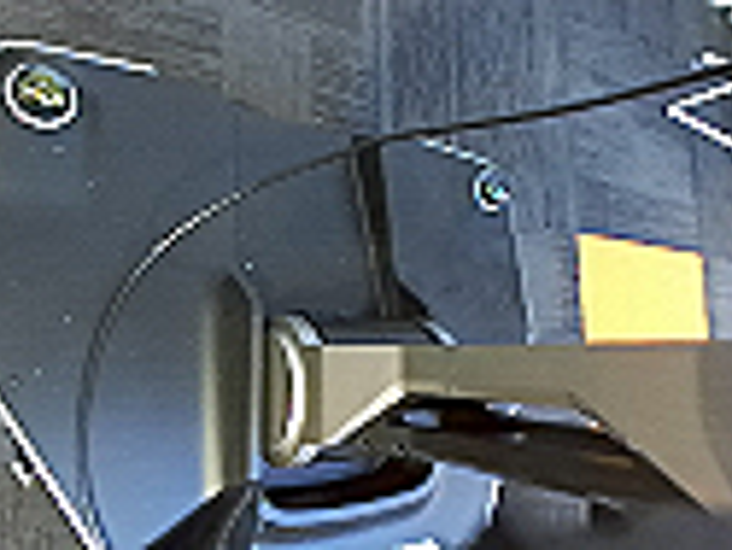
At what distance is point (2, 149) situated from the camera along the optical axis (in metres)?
0.401

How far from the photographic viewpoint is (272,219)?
0.589m

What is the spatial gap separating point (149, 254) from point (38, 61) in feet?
0.612

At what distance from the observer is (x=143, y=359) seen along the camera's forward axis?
1.442 feet

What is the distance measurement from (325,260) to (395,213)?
0.366 feet

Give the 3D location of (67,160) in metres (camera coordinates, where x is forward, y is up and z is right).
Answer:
(0.433, 0.099, -0.257)

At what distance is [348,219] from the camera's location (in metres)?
0.649

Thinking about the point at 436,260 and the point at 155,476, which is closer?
the point at 155,476

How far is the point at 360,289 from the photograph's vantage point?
632mm

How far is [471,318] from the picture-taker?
0.711 meters

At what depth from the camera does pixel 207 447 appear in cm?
44.9

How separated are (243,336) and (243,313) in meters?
0.024

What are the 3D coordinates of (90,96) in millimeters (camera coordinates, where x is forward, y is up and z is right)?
(452, 160, -245)

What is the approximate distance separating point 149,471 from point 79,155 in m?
0.279

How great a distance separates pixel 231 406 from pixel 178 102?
297 mm

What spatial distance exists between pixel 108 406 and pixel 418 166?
475 mm

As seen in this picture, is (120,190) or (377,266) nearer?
(120,190)

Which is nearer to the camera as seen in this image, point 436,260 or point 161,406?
point 161,406

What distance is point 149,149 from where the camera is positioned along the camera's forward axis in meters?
0.481

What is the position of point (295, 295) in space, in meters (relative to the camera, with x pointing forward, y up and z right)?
(0.589, -0.023, -0.080)

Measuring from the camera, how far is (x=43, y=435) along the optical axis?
1.250 ft
